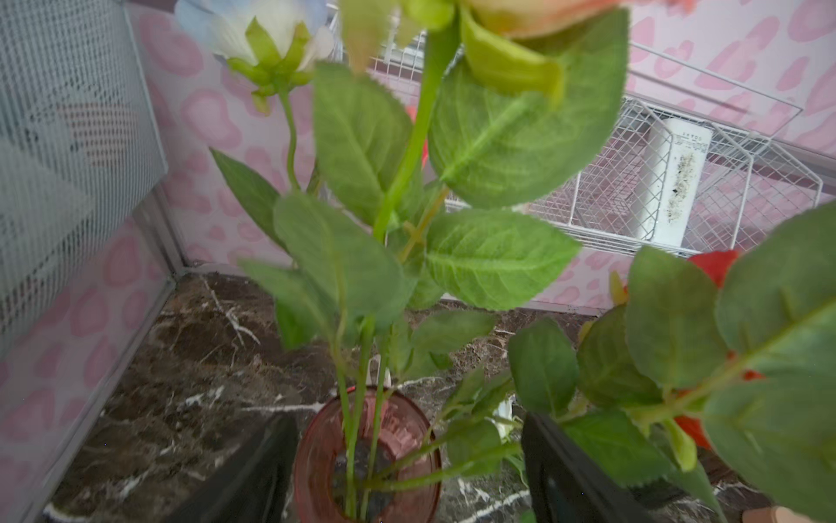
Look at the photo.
As the gripper's camera sees it, which way, up or down, to aim at the green stem at <283, 91>?
Up, in the image.
How far does the TCP still need to travel forward to reach the level of the green stem at <283, 91>? Give it in centimetres.
It's 15.9 centimetres.
The green stem at <283, 91> sideways from the fingers: how far? Give it in centimetres.
For the green stem at <283, 91>: 8.3 centimetres left.
